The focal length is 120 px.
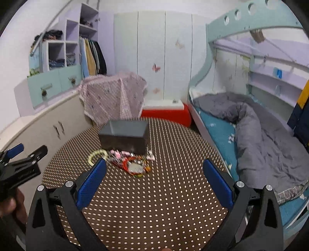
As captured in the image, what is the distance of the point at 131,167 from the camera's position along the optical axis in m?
0.289

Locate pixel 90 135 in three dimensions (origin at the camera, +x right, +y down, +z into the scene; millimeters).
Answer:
(-261, 37, 437)

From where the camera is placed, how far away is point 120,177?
0.885ft

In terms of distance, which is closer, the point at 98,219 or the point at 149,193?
the point at 98,219

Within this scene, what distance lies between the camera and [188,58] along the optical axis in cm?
149.0

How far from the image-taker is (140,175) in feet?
0.903

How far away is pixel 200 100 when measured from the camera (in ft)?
4.645

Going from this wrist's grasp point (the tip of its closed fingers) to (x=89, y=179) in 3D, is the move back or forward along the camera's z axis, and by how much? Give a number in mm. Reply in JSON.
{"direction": "back", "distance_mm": 57}

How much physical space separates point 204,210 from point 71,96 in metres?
1.203

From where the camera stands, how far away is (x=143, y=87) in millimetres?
1565

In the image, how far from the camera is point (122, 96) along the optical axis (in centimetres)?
103.9

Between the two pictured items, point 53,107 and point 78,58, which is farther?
point 78,58

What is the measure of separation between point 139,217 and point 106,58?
1.823 meters

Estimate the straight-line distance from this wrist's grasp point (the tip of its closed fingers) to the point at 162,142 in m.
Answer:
0.265

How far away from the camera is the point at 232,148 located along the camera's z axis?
73.7cm

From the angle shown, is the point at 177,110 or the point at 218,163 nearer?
the point at 218,163

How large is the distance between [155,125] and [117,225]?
1.285 ft

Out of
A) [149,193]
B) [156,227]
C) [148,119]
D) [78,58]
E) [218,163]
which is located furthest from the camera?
[78,58]

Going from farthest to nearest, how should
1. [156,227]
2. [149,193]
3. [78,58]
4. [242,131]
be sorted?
[78,58] → [242,131] → [149,193] → [156,227]

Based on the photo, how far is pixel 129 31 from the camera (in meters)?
1.305

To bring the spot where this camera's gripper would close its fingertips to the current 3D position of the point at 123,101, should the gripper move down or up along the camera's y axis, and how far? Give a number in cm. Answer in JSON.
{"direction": "up", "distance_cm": 26.2}

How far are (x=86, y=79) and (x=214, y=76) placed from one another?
176.1 cm

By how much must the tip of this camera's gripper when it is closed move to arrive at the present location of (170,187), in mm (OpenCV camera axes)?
(35, 104, 113)

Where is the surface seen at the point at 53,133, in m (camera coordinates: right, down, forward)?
(-0.773, 0.058, 0.675)

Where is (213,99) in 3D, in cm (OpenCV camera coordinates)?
(74.6, -33.3, 135.7)

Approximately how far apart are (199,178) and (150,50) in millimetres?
1712

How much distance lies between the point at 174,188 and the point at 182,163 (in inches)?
3.26
